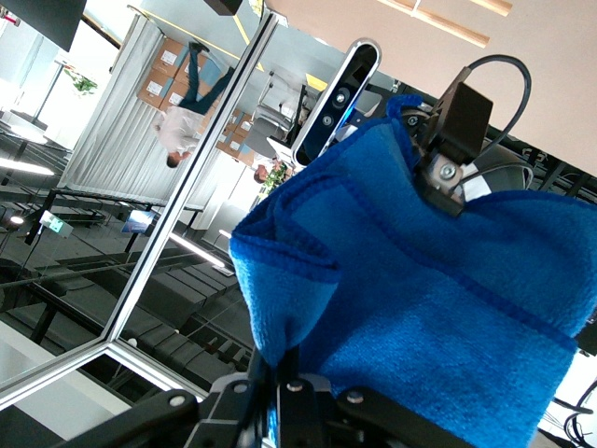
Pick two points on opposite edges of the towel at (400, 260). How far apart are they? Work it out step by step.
Actual span ~ 14.5 cm
Edge pixels: (270, 194), (576, 351)
Span in pixels = sqrt((576 - 270)**2 + (351 - 194)**2) = 344 px
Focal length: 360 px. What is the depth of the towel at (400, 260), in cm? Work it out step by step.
Distance from the camera = focal length * actual span / span in pixels = 360 * 14.5 / 344 = 15.2 cm
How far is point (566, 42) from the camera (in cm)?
62.7
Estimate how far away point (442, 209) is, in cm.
18.9
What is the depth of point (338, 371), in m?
0.144
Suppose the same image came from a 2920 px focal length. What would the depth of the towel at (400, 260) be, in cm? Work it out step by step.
Distance from the camera = focal length * actual span / span in pixels = 2920 * 14.5 / 344 = 123.1 cm
